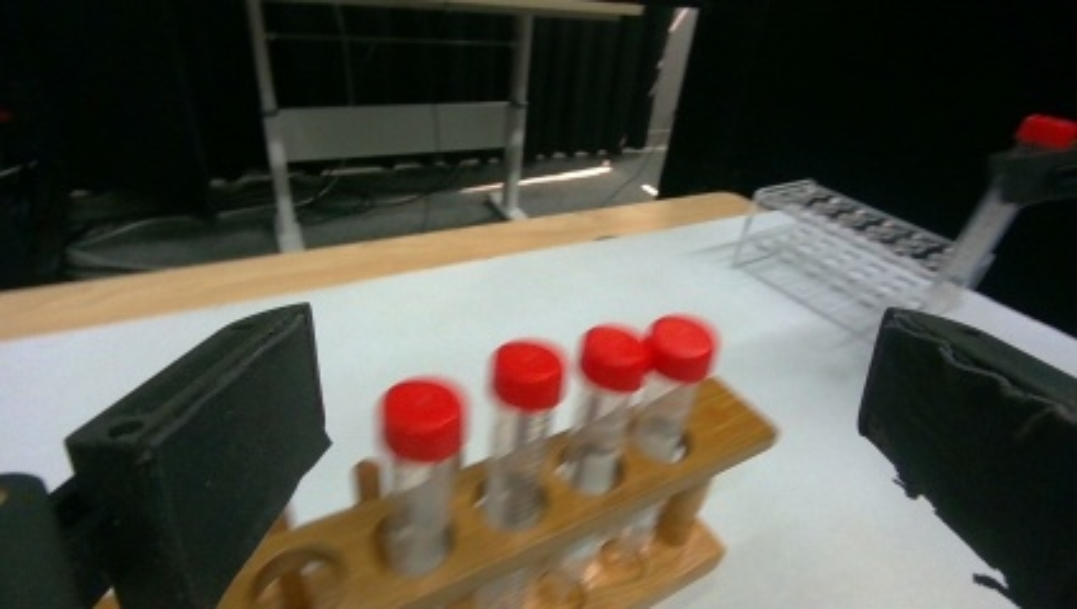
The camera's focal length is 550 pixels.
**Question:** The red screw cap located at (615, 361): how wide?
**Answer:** 1.9 cm

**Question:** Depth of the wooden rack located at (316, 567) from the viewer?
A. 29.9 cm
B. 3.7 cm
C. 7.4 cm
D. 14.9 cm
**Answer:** D

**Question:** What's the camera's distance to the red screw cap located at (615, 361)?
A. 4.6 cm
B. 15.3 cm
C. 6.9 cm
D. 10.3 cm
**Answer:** B

